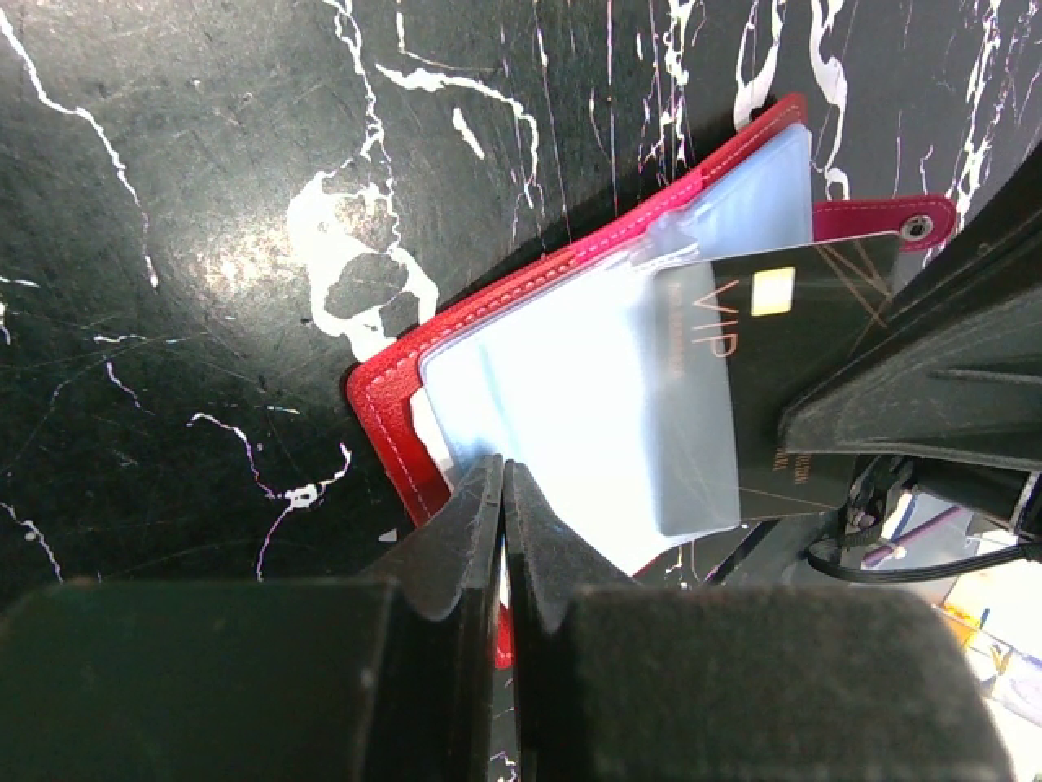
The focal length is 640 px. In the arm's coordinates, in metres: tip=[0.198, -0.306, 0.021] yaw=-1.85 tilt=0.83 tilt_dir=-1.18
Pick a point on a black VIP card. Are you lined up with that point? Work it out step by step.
Black VIP card: at (751, 326)
Going straight down, the gripper lands at: (480, 461)
Error right in the picture ≈ 0.053 m
Error up in the picture ≈ 0.032 m
Picture right, in the arm's axes = (cos(yaw), sin(yaw)) = (cos(-1.85), sin(-1.85)) = (-0.276, -0.961)
Picture up, in the arm's axes = (-sin(yaw), cos(yaw)) = (0.961, -0.276)
Move = error right * picture right + error up * picture up = 0.053 * (-0.276, -0.961) + 0.032 * (0.961, -0.276) = (0.016, -0.060) m
Target = tip + move = (0.198, -0.306) + (0.016, -0.060) = (0.214, -0.366) m
Length of the move = sqrt(0.016^2 + (-0.060)^2) = 0.062 m
Lined up (within 0.02 m)? 0.062 >= 0.02, so no
